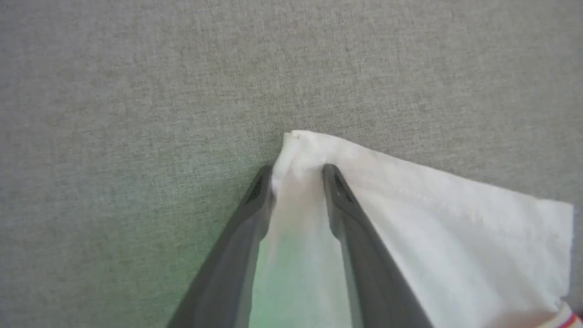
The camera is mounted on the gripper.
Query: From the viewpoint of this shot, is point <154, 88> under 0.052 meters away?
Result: No.
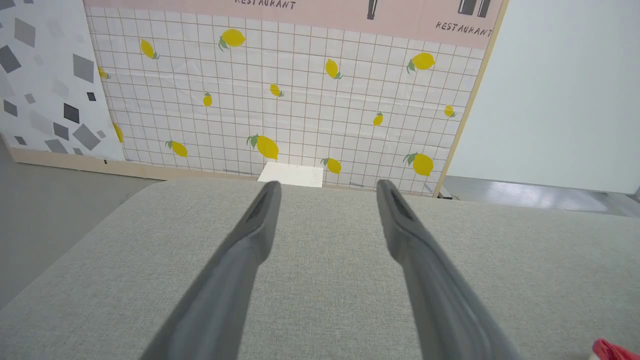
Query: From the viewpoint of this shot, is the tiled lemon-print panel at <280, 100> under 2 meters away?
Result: Yes.
